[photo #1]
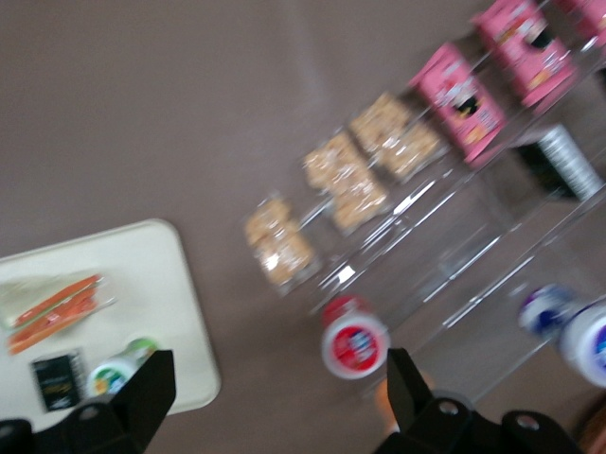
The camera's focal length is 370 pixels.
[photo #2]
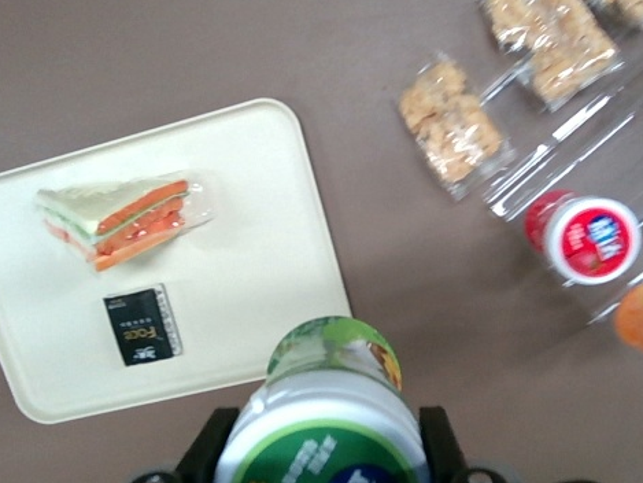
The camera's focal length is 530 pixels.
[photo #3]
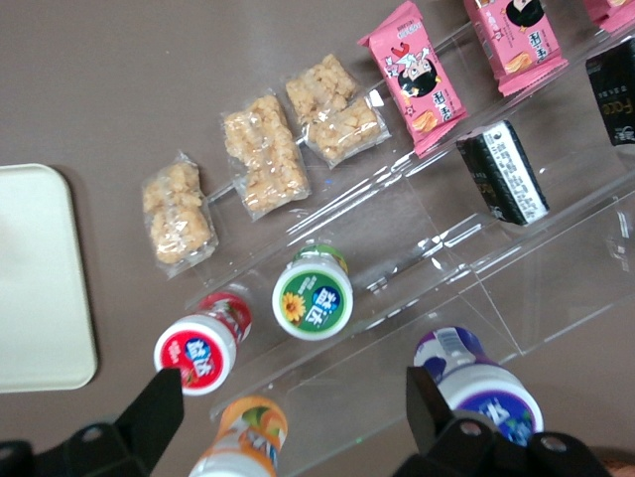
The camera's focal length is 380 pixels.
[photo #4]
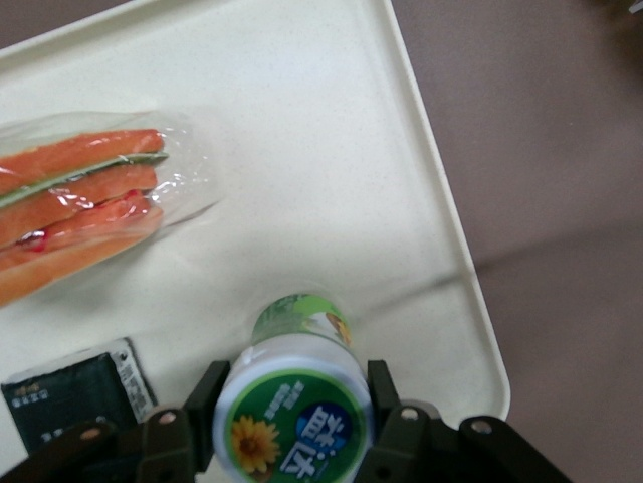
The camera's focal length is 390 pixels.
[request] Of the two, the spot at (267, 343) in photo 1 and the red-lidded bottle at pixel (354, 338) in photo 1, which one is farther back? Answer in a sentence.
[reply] That's the spot at (267, 343) in photo 1.
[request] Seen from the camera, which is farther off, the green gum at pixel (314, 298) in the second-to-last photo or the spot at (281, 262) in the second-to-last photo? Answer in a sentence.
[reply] I think the spot at (281, 262) in the second-to-last photo.
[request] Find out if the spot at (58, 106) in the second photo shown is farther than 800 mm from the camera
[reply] no
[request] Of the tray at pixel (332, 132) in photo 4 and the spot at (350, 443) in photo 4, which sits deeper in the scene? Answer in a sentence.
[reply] It would be the tray at pixel (332, 132) in photo 4.
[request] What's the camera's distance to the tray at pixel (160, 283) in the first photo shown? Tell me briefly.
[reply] Looks like 497 mm.
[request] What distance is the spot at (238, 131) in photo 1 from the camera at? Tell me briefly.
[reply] Somewhere near 480 mm.
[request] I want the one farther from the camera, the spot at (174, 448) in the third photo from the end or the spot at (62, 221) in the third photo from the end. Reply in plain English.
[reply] Farther: the spot at (174, 448) in the third photo from the end
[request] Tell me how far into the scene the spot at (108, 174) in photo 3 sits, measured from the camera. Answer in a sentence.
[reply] It's roughly 428 mm from the lens.
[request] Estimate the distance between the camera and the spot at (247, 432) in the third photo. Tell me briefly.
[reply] 249 mm from the camera.
